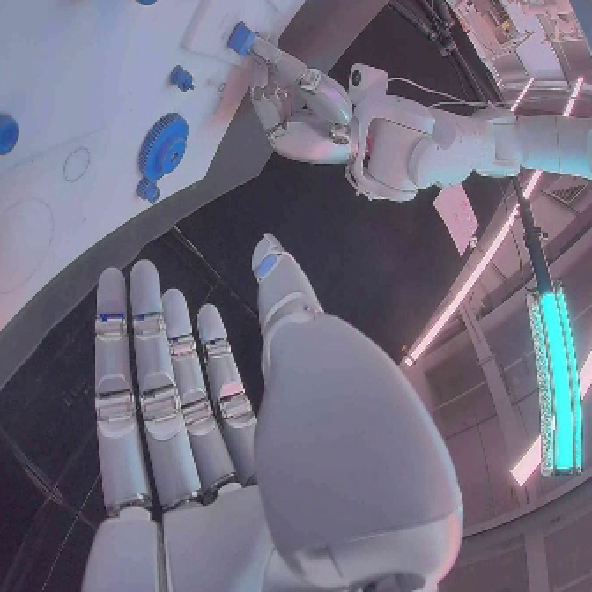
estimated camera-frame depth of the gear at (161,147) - 19.6 cm
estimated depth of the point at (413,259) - 105.5 cm
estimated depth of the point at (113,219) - 20.6 cm
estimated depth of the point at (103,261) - 23.0 cm
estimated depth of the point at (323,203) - 95.1 cm
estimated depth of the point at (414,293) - 108.5 cm
